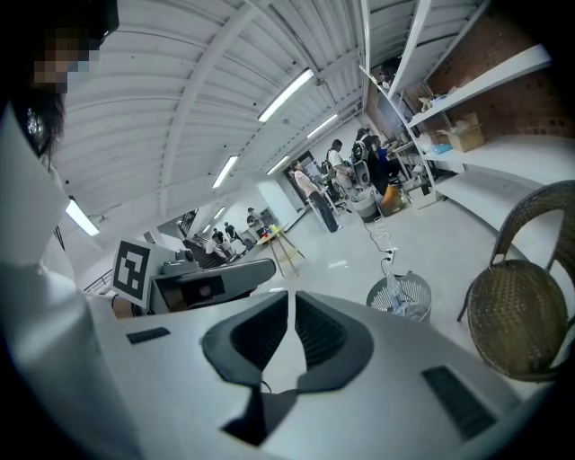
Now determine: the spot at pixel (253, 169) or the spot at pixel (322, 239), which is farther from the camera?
spot at pixel (253, 169)

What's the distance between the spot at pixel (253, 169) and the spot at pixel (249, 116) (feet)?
8.8

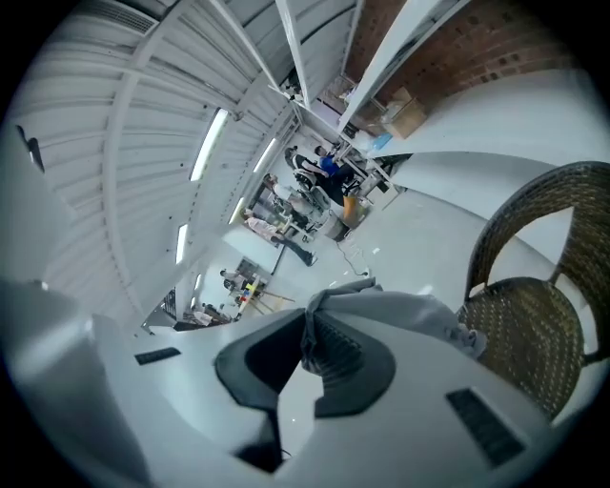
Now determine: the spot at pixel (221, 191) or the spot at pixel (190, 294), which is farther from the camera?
spot at pixel (190, 294)

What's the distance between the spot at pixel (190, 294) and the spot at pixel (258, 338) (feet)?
22.9

